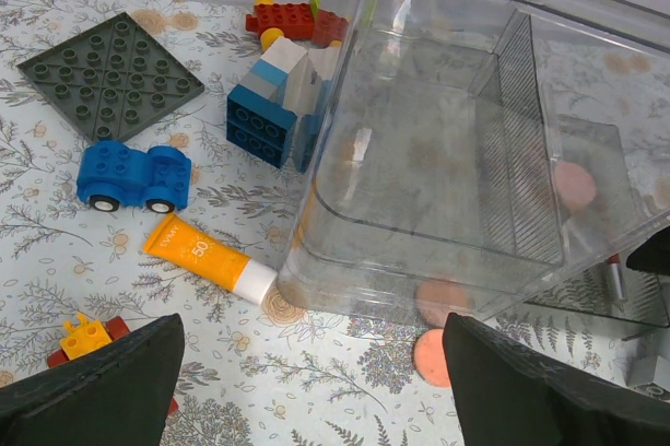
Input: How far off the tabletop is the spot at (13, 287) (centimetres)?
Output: Its height is 0.0 centimetres.
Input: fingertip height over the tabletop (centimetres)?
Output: The tips are 26.1 centimetres up.
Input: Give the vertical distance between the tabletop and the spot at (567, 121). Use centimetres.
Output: It's 26.8 centimetres up.
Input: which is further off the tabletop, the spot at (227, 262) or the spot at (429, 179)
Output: It's the spot at (429, 179).
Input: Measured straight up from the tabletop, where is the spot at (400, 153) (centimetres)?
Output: It's 22.8 centimetres up.
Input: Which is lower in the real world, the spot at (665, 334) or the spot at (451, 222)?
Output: It's the spot at (665, 334).
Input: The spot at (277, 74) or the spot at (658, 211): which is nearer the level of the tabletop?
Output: It's the spot at (277, 74).
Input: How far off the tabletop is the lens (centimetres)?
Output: It's 40.5 centimetres up.
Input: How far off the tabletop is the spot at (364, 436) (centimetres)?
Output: It's 0.0 centimetres up.
